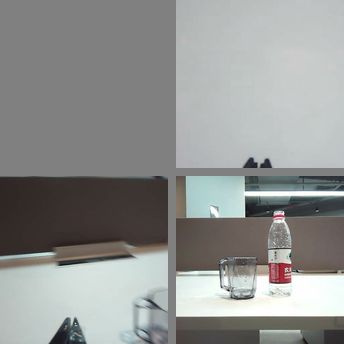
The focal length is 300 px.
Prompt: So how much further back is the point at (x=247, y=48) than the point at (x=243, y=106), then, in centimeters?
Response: I'd say 6.2 centimetres.

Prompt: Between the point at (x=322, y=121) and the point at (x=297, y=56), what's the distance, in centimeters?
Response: That's roughly 9.1 centimetres.

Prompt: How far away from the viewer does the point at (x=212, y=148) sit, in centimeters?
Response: That's 24.9 centimetres.

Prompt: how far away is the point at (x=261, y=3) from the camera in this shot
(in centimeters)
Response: It's 41.5 centimetres away.

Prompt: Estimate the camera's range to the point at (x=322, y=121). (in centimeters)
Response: It's roughly 25.8 centimetres from the lens.

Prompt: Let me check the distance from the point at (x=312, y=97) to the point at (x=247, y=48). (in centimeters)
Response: Around 10.1 centimetres.

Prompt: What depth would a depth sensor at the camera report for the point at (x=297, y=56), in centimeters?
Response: Depth: 32.3 centimetres.

